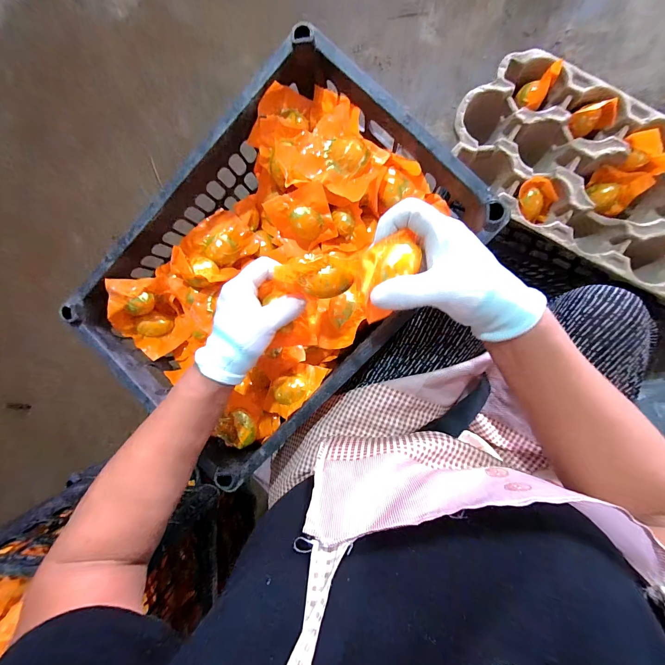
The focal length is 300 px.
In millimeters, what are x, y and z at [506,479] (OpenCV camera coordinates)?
(135, 113, 231)

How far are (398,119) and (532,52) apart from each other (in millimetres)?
288

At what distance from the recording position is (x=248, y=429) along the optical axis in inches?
14.55

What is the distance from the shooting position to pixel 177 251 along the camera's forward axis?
1.266ft

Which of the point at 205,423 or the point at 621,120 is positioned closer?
the point at 205,423

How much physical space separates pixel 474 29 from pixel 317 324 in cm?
92.2

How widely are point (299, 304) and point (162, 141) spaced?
35.52 inches

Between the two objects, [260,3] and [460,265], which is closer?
[460,265]

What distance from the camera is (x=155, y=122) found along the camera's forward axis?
0.861 m

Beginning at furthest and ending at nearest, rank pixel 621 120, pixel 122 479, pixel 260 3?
pixel 260 3, pixel 621 120, pixel 122 479

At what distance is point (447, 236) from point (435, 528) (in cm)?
21.5

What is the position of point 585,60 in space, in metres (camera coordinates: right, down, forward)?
(0.622, -0.669, 0.736)

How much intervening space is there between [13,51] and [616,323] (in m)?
1.623

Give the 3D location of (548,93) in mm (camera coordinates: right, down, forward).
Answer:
(318, -352, 441)

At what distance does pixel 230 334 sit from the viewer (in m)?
0.285

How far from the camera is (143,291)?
395mm

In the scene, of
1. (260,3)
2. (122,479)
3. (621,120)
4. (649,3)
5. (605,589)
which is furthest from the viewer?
(260,3)

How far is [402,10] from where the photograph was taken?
76.5 centimetres

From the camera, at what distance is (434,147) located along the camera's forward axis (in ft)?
1.028

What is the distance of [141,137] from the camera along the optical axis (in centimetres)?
86.6

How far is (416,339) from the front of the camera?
0.330m

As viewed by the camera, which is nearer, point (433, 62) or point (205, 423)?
point (205, 423)

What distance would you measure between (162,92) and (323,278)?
98.1 centimetres
